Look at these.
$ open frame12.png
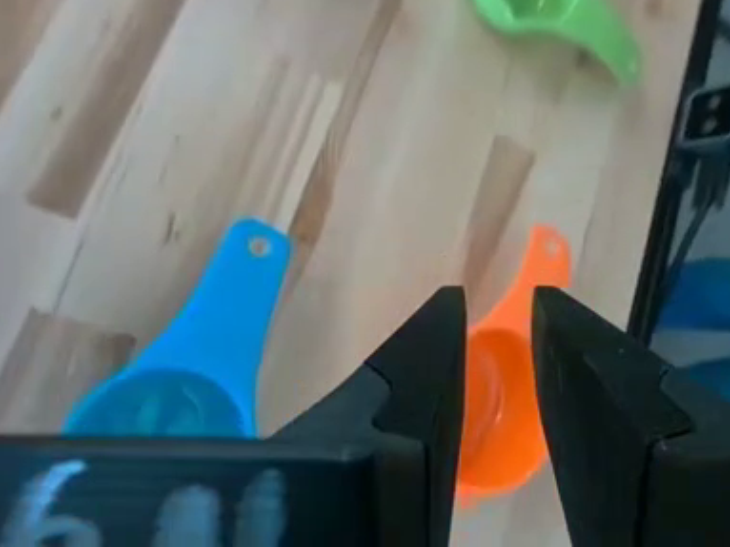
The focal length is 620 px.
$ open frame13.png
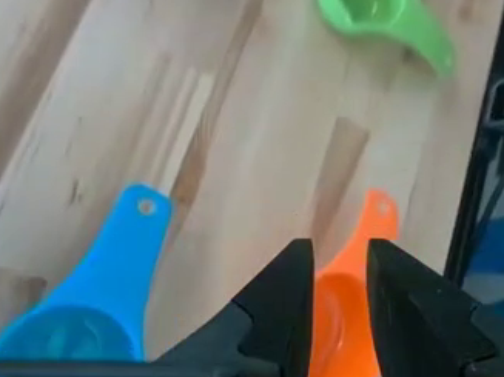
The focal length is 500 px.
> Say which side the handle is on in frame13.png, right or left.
Right
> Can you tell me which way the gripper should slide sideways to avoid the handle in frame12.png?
Left
